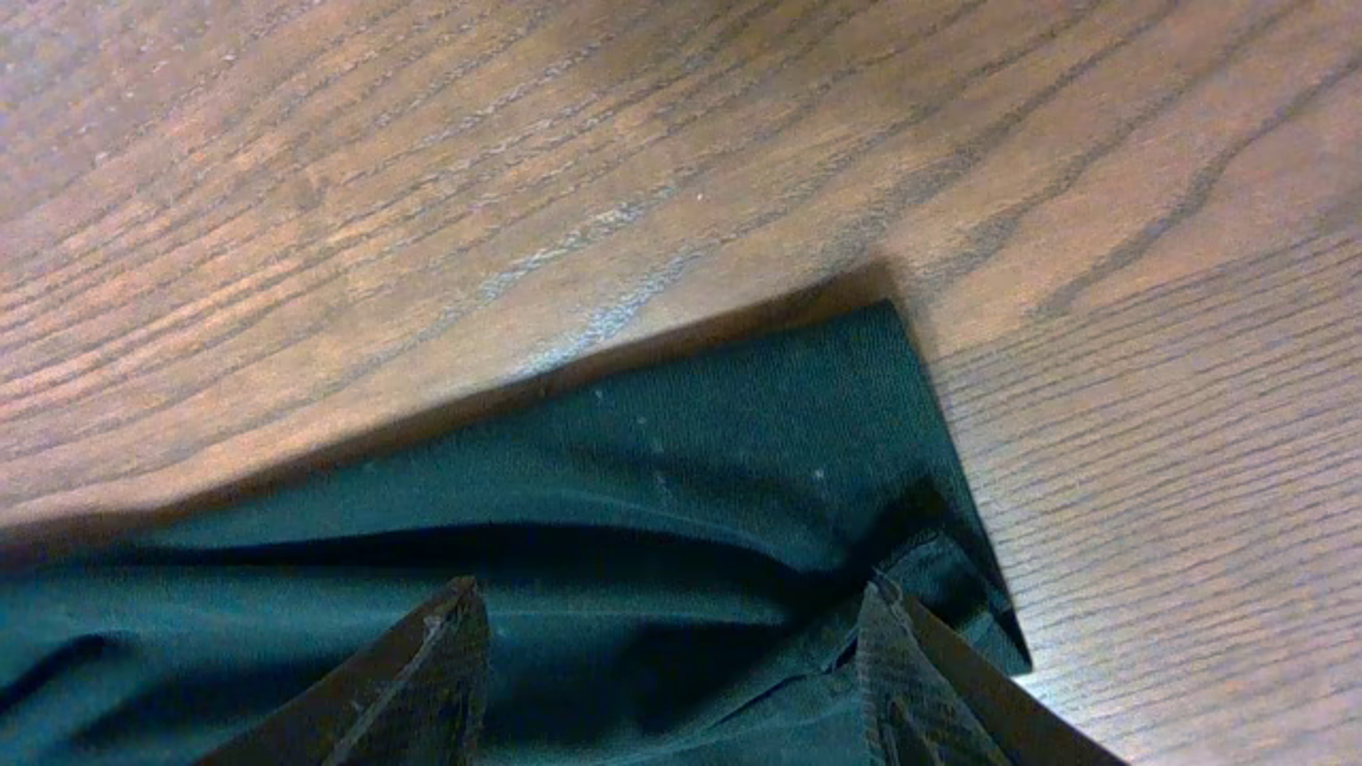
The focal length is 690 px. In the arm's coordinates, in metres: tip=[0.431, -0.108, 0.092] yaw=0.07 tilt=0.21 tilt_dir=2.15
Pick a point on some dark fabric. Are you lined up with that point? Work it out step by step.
Dark fabric: pixel (673, 511)
Spot straight below the gripper: (712, 422)
Offset right in the picture ≈ -0.011 m
Offset up in the picture ≈ -0.026 m
Picture right, in the arm's axes = (cos(yaw), sin(yaw)) = (cos(0.07), sin(0.07)) = (0.998, 0.070)
Picture up, in the arm's axes = (-sin(yaw), cos(yaw)) = (-0.070, 0.998)
Move = offset right * picture right + offset up * picture up = -0.011 * (0.998, 0.070) + (-0.026) * (-0.070, 0.998) = (-0.009, -0.027) m
Target = tip + move = (0.431, -0.108) + (-0.009, -0.027) = (0.422, -0.135) m
Length of the move = sqrt((-0.009)^2 + (-0.027)^2) = 0.028 m
Lined up (within 0.02 m)? 0.028 >= 0.02, so no
